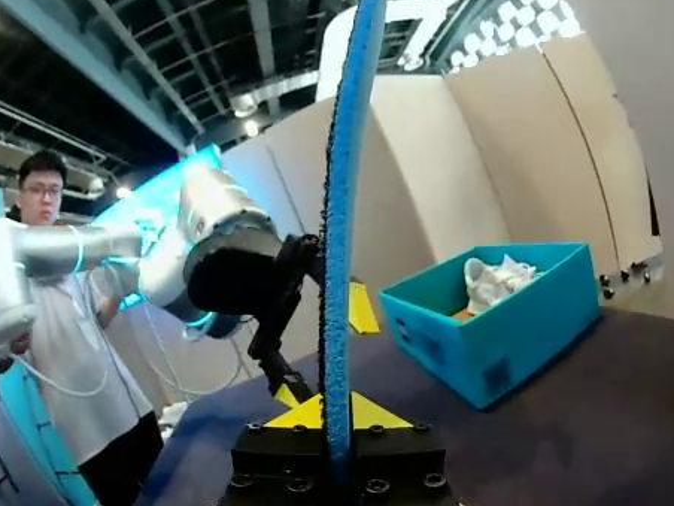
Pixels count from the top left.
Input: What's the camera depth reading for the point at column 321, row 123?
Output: 1.80 m
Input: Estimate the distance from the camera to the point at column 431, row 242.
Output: 1.69 m
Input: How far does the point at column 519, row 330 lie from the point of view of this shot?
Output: 0.37 m
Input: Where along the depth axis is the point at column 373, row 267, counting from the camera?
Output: 1.86 m
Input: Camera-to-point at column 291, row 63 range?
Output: 5.49 m
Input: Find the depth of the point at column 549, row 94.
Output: 1.59 m
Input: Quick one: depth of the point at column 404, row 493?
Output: 0.06 m
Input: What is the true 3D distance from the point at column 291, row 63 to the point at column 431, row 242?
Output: 5.55 m
